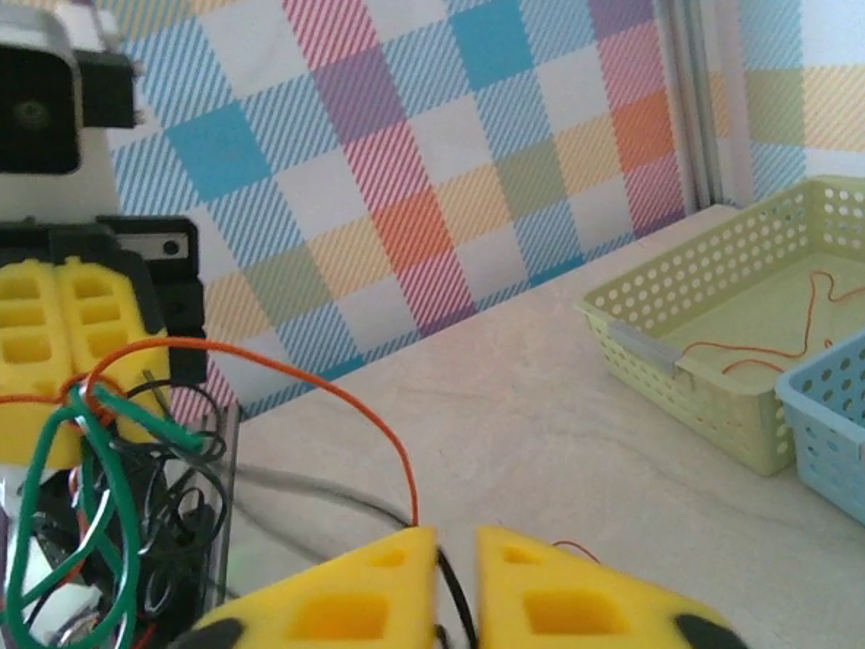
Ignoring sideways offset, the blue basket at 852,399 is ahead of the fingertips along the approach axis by 24.3 centimeters.
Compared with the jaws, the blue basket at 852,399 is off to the right.
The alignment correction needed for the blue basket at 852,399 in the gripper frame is 25.7 centimeters right and 12.3 centimeters down.
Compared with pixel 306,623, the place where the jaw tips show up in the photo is higher.
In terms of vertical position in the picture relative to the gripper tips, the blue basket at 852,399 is further up.
